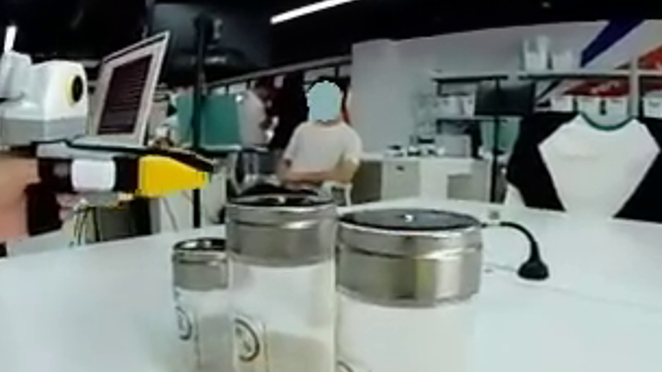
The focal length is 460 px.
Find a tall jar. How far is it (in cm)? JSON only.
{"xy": [406, 262], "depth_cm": 14.9}
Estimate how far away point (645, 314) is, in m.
0.382
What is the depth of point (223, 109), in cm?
197.8
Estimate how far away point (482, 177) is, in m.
4.208
